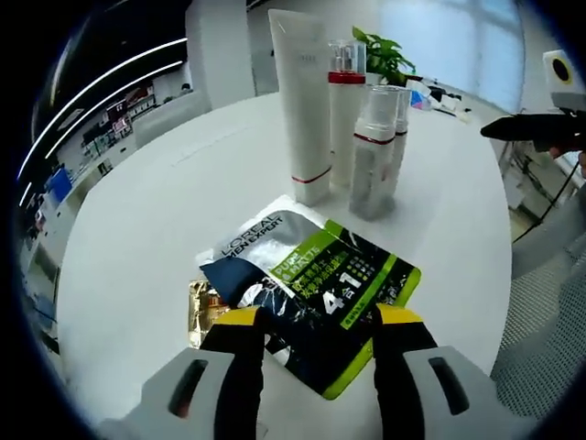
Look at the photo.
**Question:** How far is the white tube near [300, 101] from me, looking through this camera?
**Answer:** 12.4 cm.

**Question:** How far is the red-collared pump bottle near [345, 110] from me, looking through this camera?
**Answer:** 16.0 cm.

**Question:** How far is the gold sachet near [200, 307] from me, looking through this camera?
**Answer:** 12.6 cm.

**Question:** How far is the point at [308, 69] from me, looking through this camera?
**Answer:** 11.0 cm.

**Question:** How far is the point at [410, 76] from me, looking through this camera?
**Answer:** 68.6 cm.

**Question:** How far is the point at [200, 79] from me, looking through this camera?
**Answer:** 166.6 cm.

